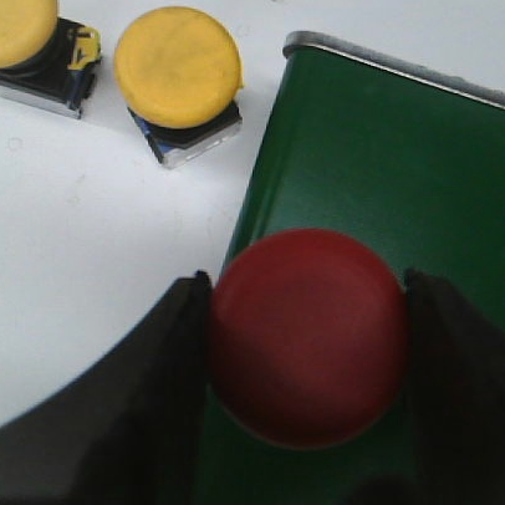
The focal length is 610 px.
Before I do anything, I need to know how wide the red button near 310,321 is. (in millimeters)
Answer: roughly 38 mm
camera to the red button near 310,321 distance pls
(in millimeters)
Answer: roughly 114 mm
